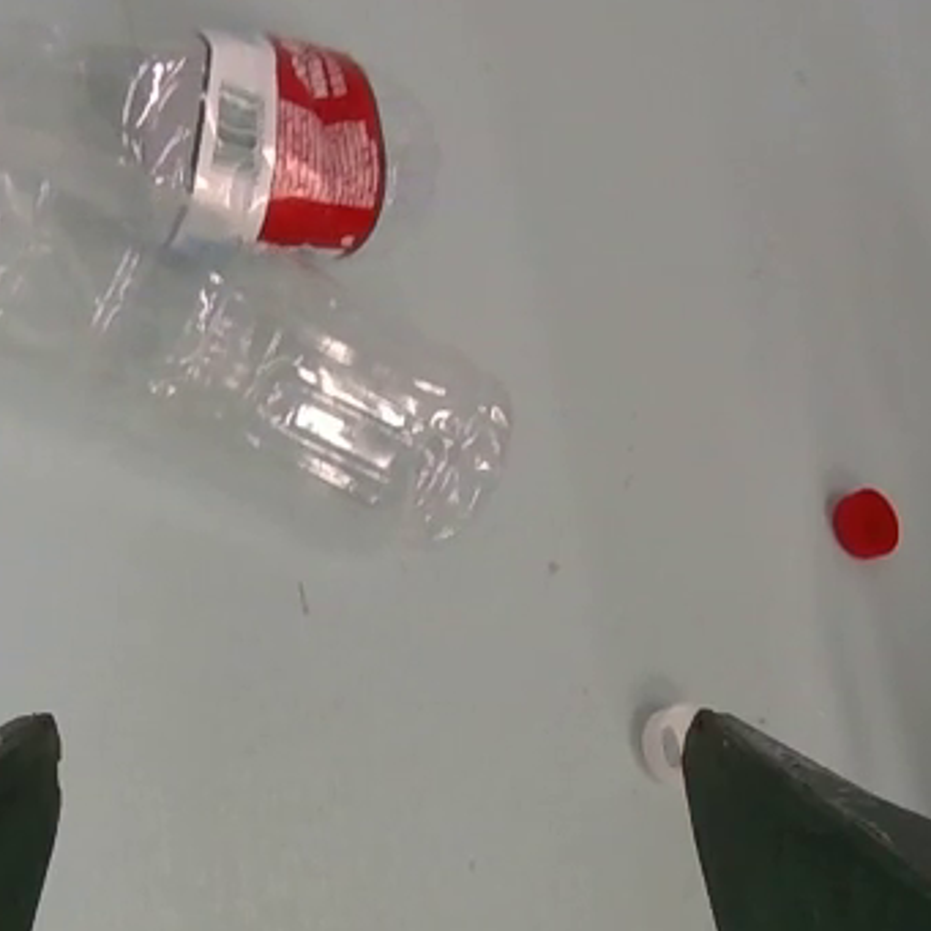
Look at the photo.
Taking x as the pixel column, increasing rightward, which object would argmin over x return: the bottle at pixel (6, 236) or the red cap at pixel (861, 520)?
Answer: the bottle
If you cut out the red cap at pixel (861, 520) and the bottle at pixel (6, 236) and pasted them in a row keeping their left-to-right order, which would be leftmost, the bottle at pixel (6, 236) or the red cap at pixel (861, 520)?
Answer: the bottle
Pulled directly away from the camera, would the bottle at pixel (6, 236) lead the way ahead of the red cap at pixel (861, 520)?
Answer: no
